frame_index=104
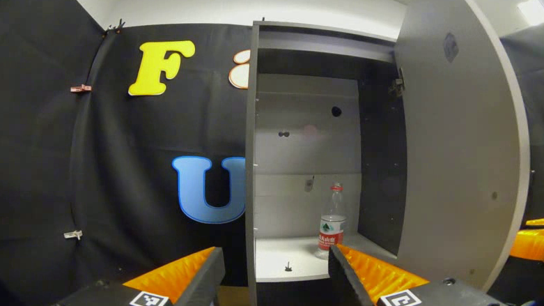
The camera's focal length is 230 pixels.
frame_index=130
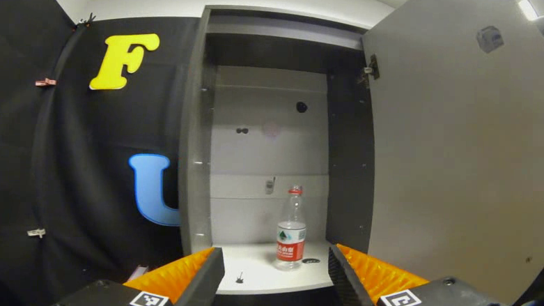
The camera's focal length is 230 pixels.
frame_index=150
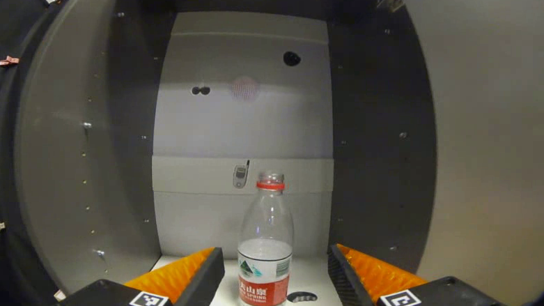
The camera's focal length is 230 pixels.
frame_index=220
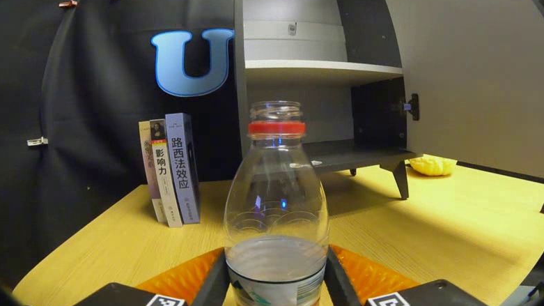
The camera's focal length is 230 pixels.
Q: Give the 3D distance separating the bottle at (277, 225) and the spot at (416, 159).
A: Somewhere around 64.1 cm.
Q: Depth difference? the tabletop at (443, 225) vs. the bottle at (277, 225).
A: The gap is 20.1 cm.
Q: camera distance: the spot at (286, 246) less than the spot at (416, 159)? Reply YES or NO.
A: YES.
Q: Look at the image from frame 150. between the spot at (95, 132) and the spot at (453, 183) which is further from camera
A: The spot at (95, 132) is further.
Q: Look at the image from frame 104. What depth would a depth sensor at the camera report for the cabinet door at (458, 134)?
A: Approximately 28.3 cm.
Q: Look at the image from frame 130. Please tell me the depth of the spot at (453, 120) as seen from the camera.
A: About 22.0 cm.
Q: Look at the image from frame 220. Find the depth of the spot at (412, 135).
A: The spot at (412, 135) sits about 38.6 cm away.
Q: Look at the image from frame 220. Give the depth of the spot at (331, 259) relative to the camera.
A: About 11.3 cm from the camera.
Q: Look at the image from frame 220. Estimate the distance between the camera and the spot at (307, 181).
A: The spot at (307, 181) sits about 10.6 cm away.
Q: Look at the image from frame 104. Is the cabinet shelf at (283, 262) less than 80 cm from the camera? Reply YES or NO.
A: YES.
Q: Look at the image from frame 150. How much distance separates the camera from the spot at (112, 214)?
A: I'd say 22.0 cm.
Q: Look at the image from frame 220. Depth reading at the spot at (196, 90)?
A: It's about 69.4 cm away.
